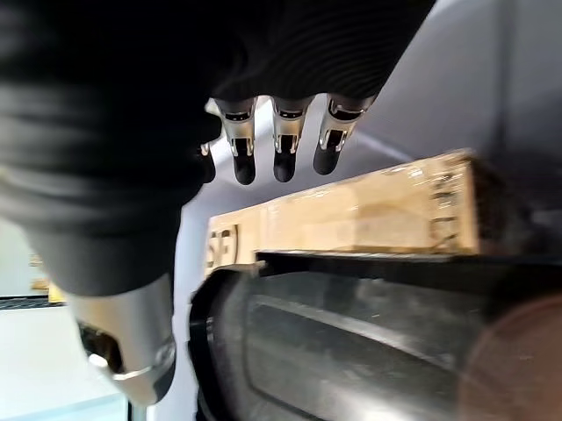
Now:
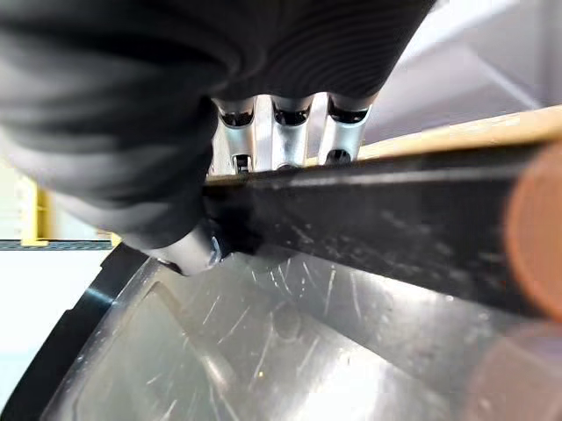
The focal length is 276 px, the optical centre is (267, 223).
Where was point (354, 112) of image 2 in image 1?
on the gripper
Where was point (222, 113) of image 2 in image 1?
on the gripper
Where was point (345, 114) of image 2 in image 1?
on the gripper
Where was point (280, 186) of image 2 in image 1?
moved
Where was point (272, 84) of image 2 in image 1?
on the gripper
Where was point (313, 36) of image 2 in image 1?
on the gripper
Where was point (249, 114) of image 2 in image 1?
on the gripper
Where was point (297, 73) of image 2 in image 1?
on the gripper
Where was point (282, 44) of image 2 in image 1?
on the gripper
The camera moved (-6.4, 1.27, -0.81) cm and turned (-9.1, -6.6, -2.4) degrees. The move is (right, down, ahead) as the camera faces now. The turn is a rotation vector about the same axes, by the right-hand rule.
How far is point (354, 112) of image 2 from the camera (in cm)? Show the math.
Same point in image 1: it moves with the camera, so can't triangulate
Depth by eye ~ 11.5 cm
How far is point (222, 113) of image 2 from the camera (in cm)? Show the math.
Same point in image 1: it moves with the camera, so can't triangulate
Depth by eye ~ 12.3 cm
